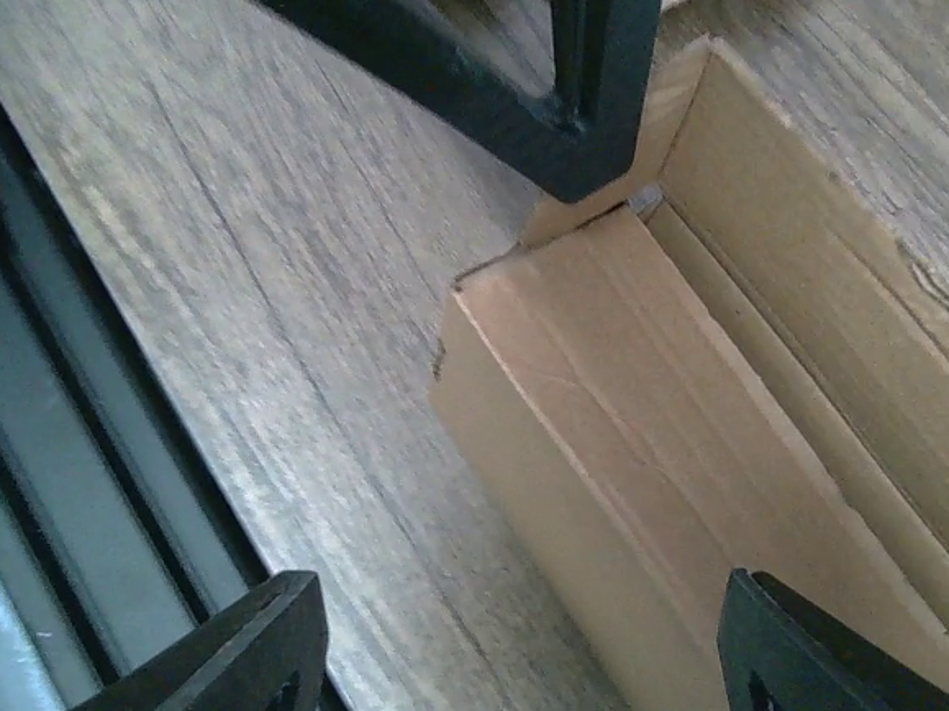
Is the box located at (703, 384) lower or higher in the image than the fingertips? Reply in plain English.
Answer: In the image, the box located at (703, 384) appears higher than the fingertips.
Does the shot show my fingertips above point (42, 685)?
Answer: Yep.
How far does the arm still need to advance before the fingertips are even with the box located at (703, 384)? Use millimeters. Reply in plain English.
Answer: Close to 52mm.
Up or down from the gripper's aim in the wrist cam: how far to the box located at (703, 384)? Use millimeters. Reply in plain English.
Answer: Go 13mm up.
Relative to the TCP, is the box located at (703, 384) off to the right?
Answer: Yep
